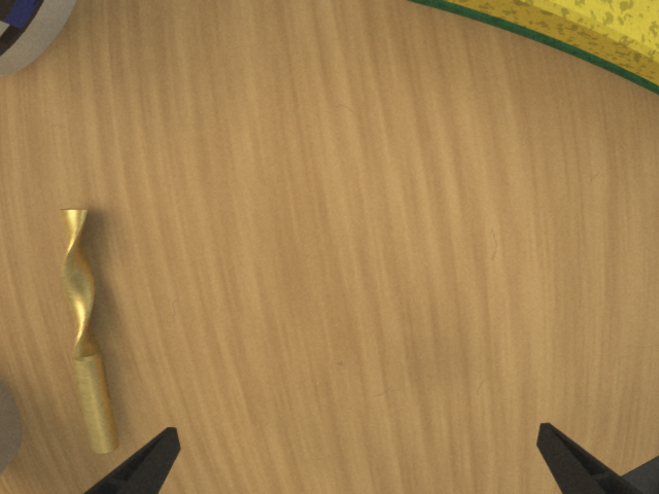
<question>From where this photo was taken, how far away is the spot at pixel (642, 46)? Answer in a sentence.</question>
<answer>That's 8.7 centimetres.</answer>
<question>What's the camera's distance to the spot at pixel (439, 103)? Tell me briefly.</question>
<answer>Roughly 11.5 centimetres from the viewpoint.</answer>
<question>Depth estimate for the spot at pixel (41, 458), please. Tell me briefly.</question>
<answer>Close to 13.9 centimetres.</answer>
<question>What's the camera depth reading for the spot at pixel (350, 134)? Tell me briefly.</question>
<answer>About 11.7 centimetres.</answer>
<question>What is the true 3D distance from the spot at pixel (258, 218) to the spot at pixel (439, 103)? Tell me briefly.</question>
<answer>5.9 centimetres or so.</answer>
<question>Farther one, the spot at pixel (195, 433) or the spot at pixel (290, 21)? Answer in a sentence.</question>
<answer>The spot at pixel (195, 433) is the farther one.</answer>
